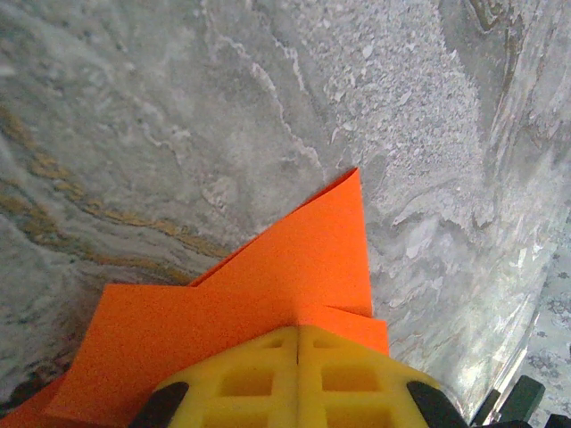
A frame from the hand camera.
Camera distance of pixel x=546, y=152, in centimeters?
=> 25.4 centimeters
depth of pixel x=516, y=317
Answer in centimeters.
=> 40.0 centimeters
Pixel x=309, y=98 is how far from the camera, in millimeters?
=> 72 millimeters
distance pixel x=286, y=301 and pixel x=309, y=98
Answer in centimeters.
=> 4.6 centimeters
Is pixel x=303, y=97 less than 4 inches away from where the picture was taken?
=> Yes
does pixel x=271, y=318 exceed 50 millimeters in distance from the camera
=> Yes
